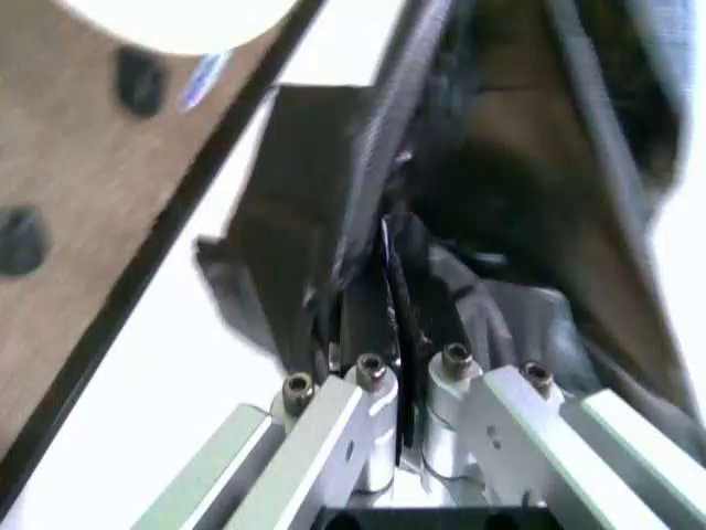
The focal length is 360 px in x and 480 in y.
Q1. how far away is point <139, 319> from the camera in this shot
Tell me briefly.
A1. Estimated at 46.4 centimeters.

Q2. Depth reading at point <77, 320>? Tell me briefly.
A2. Estimated at 46.8 centimeters.

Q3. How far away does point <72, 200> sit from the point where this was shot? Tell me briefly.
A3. About 42.7 centimeters from the camera.

